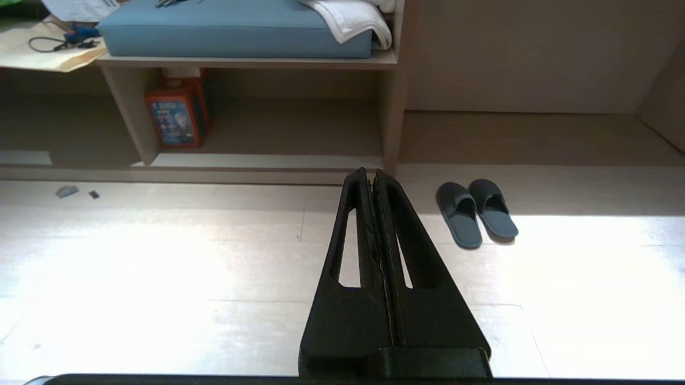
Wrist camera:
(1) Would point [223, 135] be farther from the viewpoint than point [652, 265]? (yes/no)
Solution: yes
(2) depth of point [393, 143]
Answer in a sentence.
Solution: The camera is 108.0 centimetres from point [393, 143].
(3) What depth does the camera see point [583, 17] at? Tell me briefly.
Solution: Somewhere near 130.9 centimetres.
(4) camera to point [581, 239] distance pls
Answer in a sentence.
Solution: Point [581, 239] sits about 102.1 centimetres away.
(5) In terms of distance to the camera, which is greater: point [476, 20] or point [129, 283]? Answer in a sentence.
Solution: Point [476, 20] is farther.
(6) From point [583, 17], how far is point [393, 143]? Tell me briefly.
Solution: About 94.7 centimetres, straight-line.
